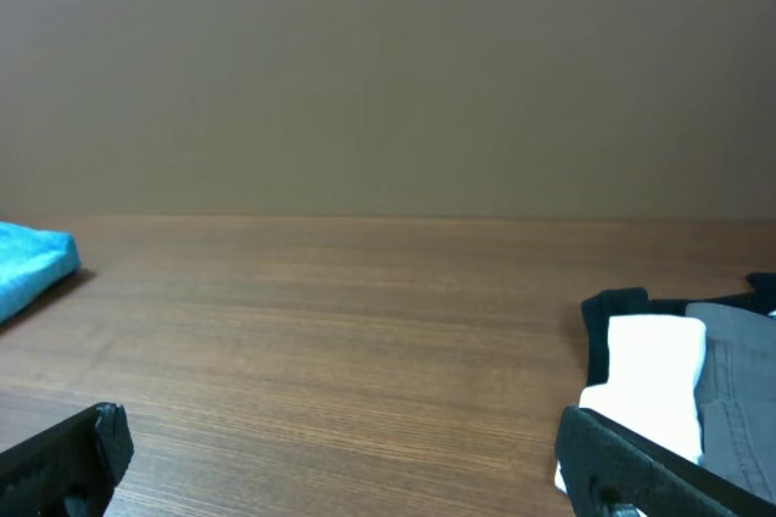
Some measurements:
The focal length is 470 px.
Operator: Looking at this photo, what's the depth of the white garment at x=645, y=399, in cm? Tell me briefly.
Robot: The white garment at x=645, y=399 sits about 28.3 cm away.
Operator: Left or right: which way must the jaws travel to line up with the white garment at x=645, y=399? Tell me briefly.
Robot: Right, no doubt.
